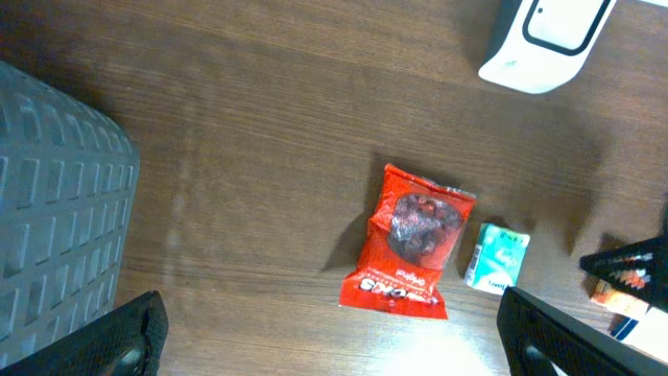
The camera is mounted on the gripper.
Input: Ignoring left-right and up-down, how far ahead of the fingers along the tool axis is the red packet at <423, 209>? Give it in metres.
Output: 0.252 metres
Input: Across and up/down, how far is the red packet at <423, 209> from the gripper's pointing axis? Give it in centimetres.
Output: 9.5 centimetres right; 11.0 centimetres down
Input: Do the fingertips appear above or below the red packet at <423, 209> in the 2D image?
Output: below
